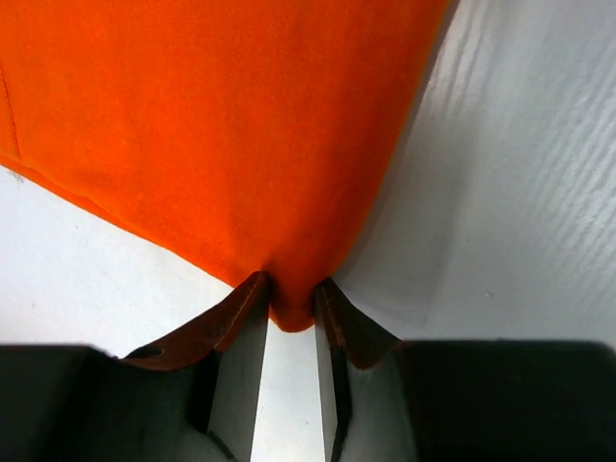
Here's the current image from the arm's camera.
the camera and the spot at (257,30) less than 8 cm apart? no
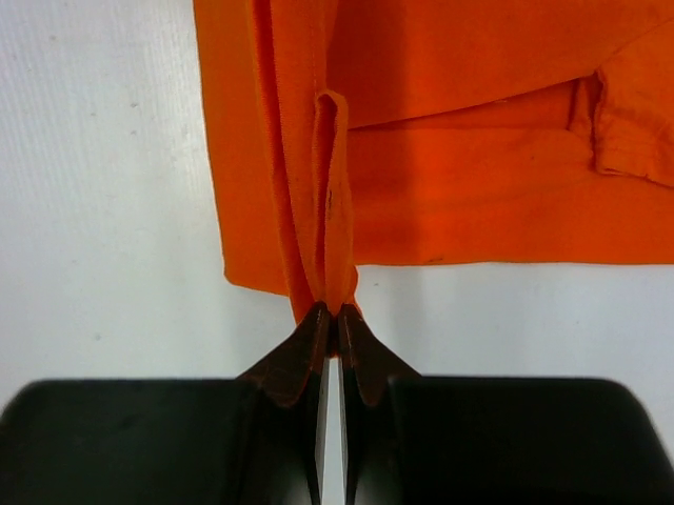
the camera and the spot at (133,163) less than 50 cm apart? yes
